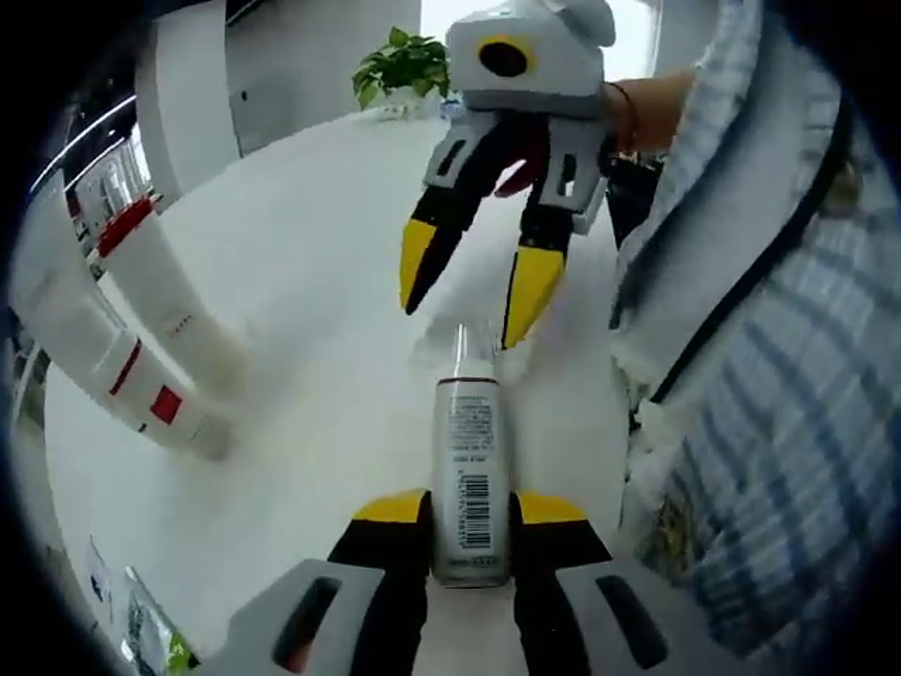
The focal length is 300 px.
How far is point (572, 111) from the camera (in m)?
0.105
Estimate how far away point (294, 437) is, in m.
0.133
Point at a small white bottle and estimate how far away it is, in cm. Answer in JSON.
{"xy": [469, 471], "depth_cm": 10.2}
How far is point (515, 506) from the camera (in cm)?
9.4
